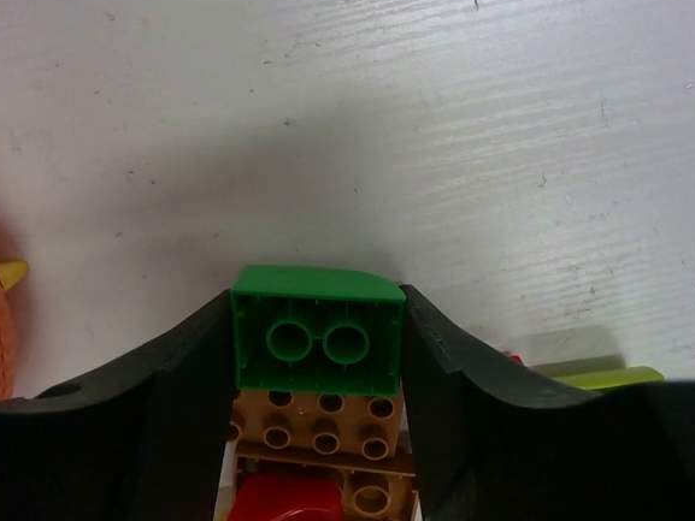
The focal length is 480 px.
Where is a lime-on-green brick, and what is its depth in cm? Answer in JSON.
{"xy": [314, 329], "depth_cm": 13.1}
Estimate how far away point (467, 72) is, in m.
0.130
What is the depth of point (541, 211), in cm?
14.1
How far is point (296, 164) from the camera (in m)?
0.140
